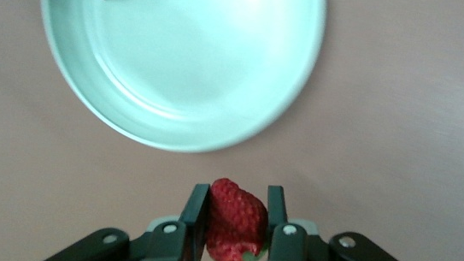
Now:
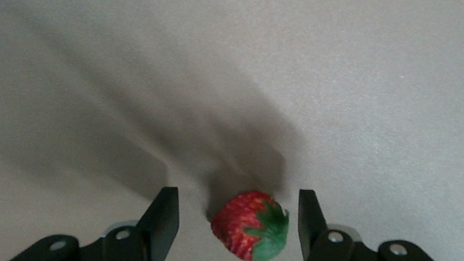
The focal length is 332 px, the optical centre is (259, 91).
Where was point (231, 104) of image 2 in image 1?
out of view
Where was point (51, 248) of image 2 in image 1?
on the gripper
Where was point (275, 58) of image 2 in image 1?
out of view
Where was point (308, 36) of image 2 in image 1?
out of view
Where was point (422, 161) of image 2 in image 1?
out of view
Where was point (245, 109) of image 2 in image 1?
out of view
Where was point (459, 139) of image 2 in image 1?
out of view
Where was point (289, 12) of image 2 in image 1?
out of view
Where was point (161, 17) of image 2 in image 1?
out of view
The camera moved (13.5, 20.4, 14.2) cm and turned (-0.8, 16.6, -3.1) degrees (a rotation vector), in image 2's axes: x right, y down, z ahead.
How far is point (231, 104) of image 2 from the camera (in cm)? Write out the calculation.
Same point in image 1: out of view, so can't triangulate
Depth by eye: about 15.6 cm
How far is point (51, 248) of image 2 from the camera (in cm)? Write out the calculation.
Same point in image 1: it moves with the camera, so can't triangulate
Depth by eye: about 10.3 cm
